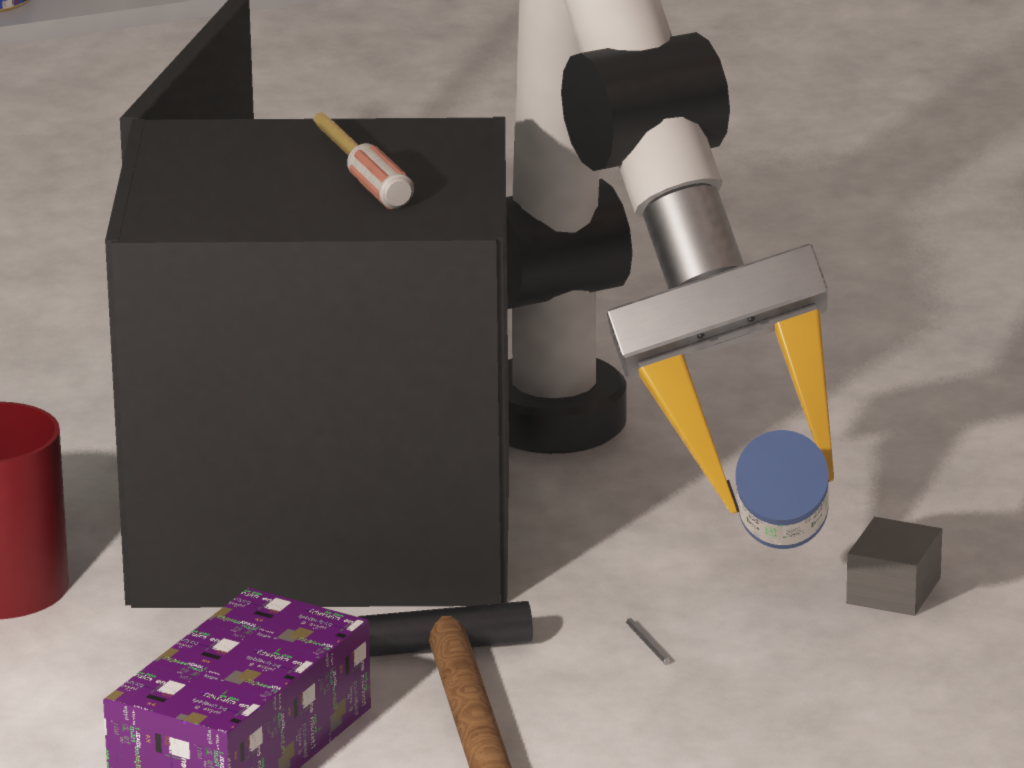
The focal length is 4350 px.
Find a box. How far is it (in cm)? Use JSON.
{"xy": [244, 689], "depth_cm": 262.2}
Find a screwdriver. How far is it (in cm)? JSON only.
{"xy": [370, 166], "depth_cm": 279.1}
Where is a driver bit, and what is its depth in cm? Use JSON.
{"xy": [648, 641], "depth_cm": 279.4}
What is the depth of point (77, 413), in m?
3.12
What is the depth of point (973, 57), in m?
3.73
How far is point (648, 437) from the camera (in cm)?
307.3
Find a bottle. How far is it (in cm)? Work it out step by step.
Pixel: (782, 489)
Edges: (736, 489), (828, 489)
Size in the image = 828 - 736 = 92 px
Physical size ≈ 5.7 cm
Distance from the camera = focal length * physical size / size in the image = 4350 * 5.7 / 92 = 269.5 cm
